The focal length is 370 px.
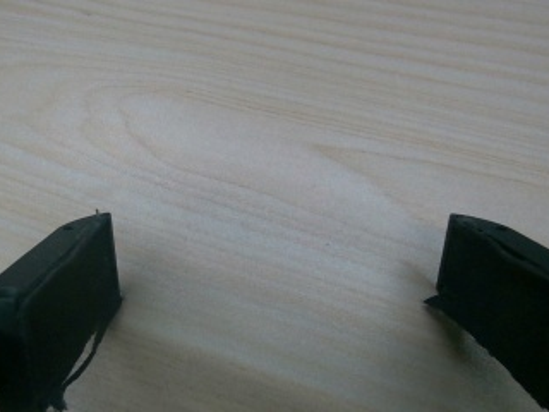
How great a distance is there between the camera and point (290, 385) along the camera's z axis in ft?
0.294

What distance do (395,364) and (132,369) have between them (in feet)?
0.211

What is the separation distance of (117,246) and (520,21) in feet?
0.586

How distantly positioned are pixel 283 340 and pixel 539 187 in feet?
0.303

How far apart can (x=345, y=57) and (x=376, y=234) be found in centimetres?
7.3

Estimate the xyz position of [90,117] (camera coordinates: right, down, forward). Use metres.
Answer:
(-0.064, -0.031, 0.124)

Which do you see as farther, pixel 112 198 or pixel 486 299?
pixel 112 198

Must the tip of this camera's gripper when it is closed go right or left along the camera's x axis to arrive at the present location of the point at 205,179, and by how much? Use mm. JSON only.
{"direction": "left", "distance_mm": 21}

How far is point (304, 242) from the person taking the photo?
10.7 cm

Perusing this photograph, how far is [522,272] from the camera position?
0.068m

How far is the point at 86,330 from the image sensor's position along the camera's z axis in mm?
71

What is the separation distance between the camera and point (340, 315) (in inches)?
3.87

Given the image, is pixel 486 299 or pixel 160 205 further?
pixel 160 205

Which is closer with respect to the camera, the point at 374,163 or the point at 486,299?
the point at 486,299

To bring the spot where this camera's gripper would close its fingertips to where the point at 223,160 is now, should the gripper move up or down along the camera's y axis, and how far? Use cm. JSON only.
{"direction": "up", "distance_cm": 2.1}

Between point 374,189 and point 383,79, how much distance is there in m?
0.048

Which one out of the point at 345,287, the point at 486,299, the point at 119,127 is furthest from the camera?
the point at 119,127

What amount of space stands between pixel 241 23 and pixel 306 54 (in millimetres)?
31

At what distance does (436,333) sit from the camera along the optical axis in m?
0.098

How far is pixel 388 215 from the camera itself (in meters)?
0.113

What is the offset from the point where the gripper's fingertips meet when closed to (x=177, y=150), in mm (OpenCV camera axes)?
(-31, -25, 7)

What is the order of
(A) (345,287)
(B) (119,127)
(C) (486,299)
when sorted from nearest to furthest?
(C) (486,299), (A) (345,287), (B) (119,127)

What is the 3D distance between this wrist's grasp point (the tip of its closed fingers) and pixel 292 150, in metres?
0.027

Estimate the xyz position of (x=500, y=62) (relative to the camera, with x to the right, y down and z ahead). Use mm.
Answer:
(85, -54, 147)

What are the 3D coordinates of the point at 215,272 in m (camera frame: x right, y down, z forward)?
(-0.016, 0.018, 0.101)

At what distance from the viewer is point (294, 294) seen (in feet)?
0.328

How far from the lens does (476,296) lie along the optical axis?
78 millimetres
